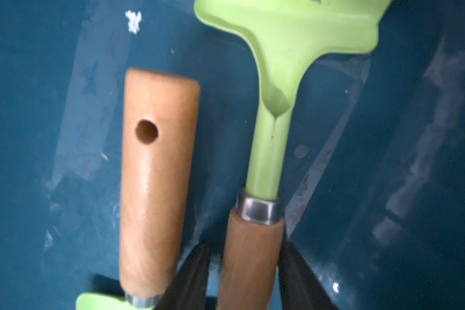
Does a push to the right in the image carry the green hand fork at 155,167 away from or toward the hand rake at 284,29? Toward.
Sorting by position in the frame with the highest in the image listed first, which of the green hand fork at 155,167 or the hand rake at 284,29 comes first? The hand rake.
If the hand rake at 284,29 should be pushed away from the green hand fork at 155,167, do the fingers go on its left or right side in the camera image? Left.
The dark teal storage box at 30,121 would fall on which page of a book spread, left or right, if the image is printed as-is? Left.
